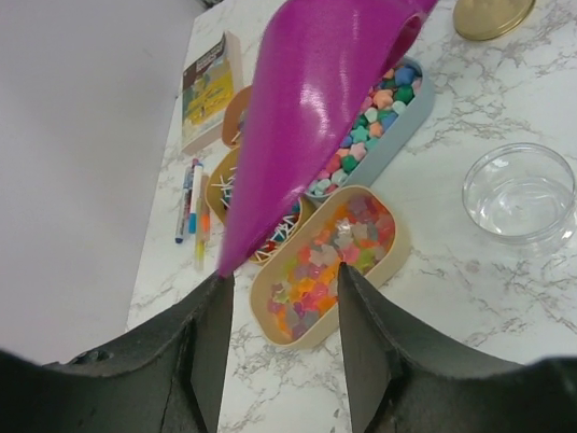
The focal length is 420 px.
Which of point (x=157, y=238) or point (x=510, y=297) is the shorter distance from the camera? Point (x=510, y=297) is closest.
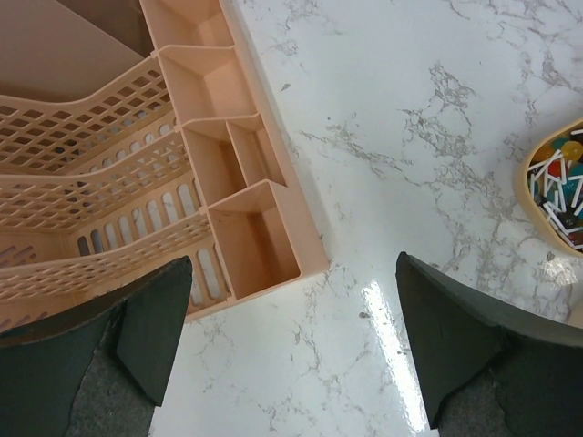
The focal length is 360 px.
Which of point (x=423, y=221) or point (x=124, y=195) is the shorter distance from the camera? Point (x=423, y=221) is closest.
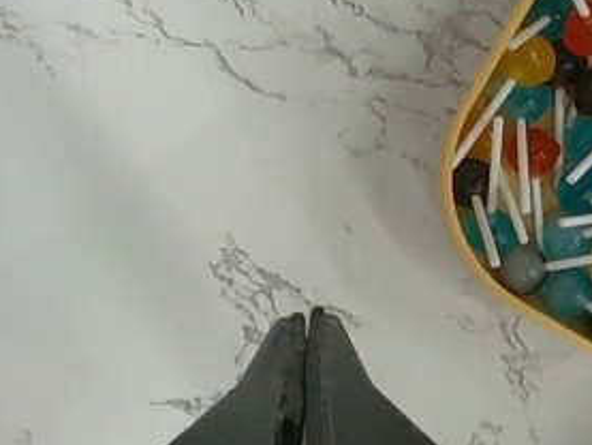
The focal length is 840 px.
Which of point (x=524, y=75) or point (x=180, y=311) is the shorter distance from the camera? Point (x=524, y=75) is closest.
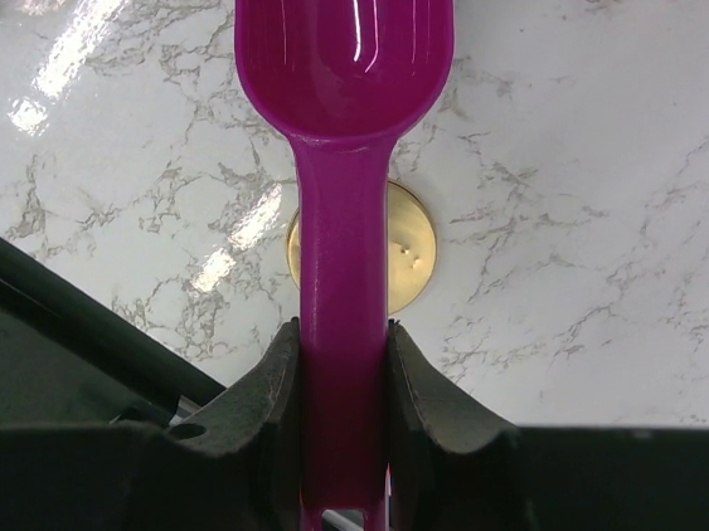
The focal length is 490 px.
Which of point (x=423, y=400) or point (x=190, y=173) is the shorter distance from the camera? Point (x=423, y=400) is closest.
